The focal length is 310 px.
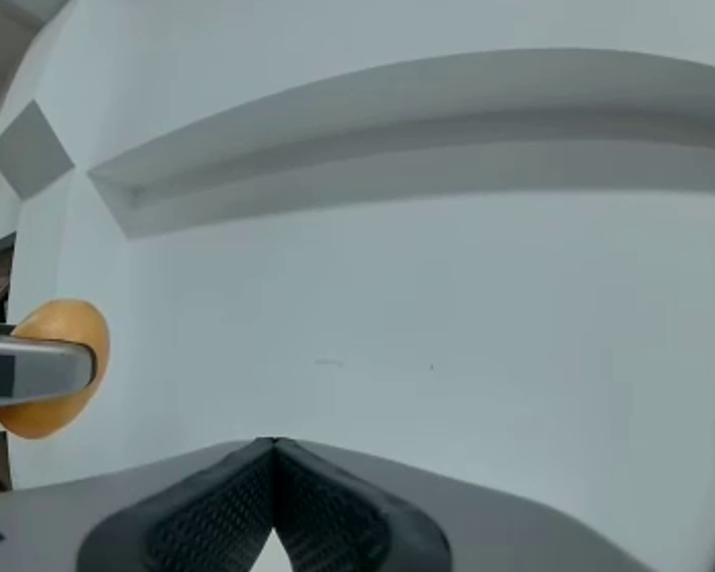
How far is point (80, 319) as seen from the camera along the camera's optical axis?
112 millimetres

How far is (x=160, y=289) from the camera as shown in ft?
2.072

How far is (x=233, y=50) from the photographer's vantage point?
472 millimetres

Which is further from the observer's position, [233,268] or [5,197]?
[5,197]

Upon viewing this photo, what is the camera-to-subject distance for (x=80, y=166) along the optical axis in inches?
21.08

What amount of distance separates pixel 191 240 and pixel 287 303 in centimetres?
29.0

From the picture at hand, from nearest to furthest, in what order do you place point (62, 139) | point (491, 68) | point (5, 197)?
1. point (491, 68)
2. point (62, 139)
3. point (5, 197)

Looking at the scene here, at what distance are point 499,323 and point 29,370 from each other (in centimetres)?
53.4

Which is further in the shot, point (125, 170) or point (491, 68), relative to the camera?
point (125, 170)

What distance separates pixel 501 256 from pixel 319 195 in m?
0.333

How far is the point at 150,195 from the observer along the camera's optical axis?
0.676 meters

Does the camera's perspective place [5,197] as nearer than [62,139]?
No

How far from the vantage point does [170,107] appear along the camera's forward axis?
1.617 feet

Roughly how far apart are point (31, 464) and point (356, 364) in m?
0.917

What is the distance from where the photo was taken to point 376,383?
50.6 cm

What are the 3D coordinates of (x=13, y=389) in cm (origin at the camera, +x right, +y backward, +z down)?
(-13.6, -7.3, 4.4)

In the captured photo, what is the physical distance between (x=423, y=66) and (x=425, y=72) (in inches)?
0.55

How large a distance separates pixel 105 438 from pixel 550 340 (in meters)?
0.984

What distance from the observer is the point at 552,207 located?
1.571ft

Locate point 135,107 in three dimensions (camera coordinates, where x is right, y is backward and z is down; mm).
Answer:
(-485, -526, -420)

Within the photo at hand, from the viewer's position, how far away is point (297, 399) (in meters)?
0.530

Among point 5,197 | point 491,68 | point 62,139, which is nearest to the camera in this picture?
point 491,68

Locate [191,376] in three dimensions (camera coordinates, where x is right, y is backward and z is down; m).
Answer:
(-0.353, -0.585, 0.202)
